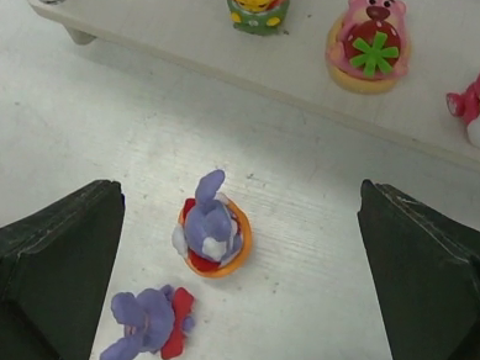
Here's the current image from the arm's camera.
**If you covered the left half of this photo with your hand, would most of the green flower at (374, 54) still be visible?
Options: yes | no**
yes

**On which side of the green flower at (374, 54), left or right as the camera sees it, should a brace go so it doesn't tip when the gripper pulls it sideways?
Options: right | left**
left

